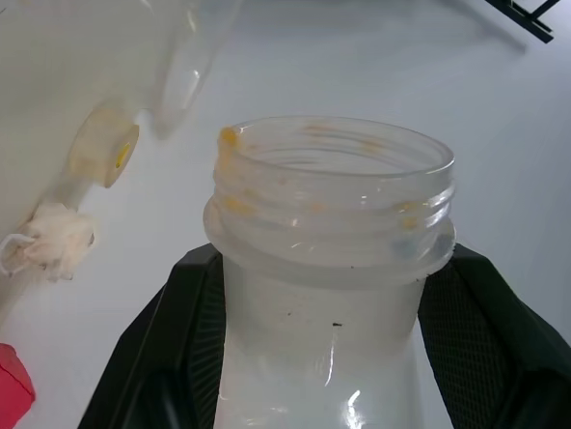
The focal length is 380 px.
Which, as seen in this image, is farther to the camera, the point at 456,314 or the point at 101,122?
the point at 101,122

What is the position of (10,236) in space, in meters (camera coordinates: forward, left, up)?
(0.434, 0.326, -0.026)

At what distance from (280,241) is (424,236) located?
1.11 inches

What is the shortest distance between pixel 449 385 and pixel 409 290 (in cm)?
1.9

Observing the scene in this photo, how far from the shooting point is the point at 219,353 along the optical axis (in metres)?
0.075

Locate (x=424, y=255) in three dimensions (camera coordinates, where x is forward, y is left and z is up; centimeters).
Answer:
(7.4, -2.7, -0.8)

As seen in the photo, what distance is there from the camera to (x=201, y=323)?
64 millimetres

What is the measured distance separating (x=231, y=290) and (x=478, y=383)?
0.159ft

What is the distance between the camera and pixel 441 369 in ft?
0.251

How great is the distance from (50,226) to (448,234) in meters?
0.525

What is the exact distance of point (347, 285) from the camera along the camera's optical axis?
0.230 ft

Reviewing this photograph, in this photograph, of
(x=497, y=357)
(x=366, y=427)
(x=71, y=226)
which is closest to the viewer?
(x=497, y=357)

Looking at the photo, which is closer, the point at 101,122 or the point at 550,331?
the point at 550,331

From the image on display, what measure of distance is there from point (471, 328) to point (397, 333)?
0.020 meters

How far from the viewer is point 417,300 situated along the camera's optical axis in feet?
0.269

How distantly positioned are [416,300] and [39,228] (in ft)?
1.698

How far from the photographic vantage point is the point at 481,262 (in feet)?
0.245

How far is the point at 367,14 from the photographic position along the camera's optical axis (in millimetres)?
828

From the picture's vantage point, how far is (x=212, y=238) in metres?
0.078

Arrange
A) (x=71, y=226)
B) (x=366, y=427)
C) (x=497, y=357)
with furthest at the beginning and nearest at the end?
(x=71, y=226) > (x=366, y=427) > (x=497, y=357)

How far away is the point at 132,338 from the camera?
0.061 metres

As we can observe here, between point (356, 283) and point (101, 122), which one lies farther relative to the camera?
point (101, 122)

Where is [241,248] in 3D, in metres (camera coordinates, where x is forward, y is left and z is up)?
(0.075, 0.009, -0.007)
